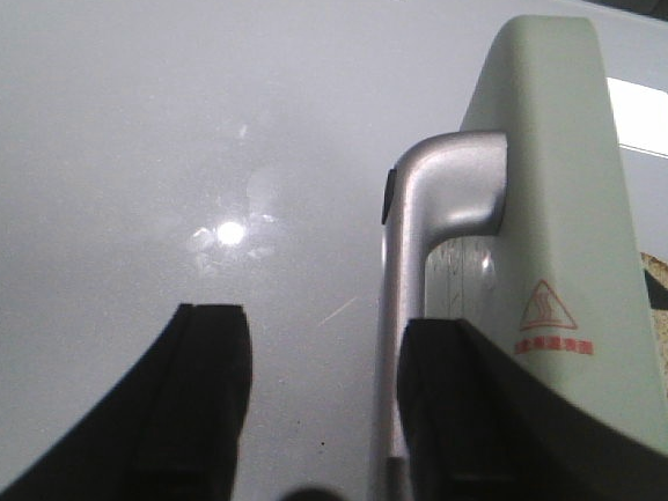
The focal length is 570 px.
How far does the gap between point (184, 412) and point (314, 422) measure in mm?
293

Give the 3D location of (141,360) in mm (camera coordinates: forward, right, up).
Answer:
(94, -31, -18)

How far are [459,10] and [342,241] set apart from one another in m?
0.290

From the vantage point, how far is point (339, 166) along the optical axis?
0.449 meters

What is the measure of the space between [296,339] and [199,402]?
30.0 cm

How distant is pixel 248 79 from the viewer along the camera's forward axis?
18.32 inches

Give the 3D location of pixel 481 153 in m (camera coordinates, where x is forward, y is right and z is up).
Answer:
(0.193, 0.050, 0.033)

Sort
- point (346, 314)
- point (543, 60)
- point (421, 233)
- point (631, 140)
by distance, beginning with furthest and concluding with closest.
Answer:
point (631, 140) → point (346, 314) → point (543, 60) → point (421, 233)

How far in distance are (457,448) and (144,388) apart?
4.7cm

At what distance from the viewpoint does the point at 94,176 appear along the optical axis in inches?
15.79

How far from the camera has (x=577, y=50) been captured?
20.2cm

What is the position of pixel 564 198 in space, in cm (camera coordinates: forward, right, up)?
(17.3, 7.0, 1.6)

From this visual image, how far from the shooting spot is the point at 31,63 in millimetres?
428

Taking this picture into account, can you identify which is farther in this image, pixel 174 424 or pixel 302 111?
pixel 302 111

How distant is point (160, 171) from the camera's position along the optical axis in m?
0.413

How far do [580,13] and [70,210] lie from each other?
1.739 feet

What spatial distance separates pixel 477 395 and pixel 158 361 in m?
0.052

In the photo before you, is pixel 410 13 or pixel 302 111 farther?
pixel 410 13

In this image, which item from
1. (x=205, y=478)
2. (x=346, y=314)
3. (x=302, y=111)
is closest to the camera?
(x=205, y=478)

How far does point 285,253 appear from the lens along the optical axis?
408mm

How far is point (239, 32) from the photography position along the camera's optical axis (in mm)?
483

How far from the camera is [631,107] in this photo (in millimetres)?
543
